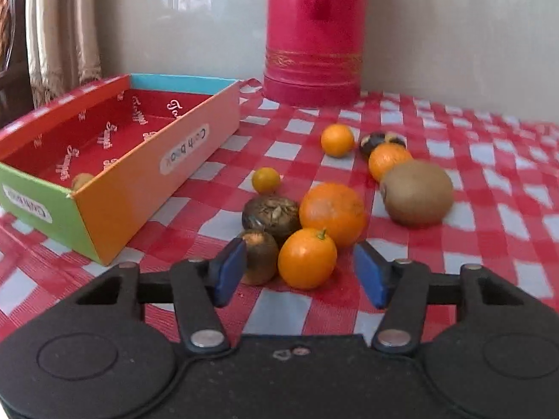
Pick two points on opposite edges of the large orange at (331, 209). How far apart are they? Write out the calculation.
Real size: about 4.1 cm
Edges: (305, 195), (363, 228)
Size in pixels = sqrt((363 - 305)^2 + (228 - 195)^2) = 67 px
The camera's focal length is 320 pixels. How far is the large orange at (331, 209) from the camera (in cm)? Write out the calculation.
Depth = focal length * real size / size in pixels = 320 * 4.1 / 67 = 19.6 cm
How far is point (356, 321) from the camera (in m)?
0.154
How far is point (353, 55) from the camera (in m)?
0.423
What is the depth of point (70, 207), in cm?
14.3
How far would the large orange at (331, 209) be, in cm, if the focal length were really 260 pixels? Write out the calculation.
Depth = focal length * real size / size in pixels = 260 * 4.1 / 67 = 15.9 cm
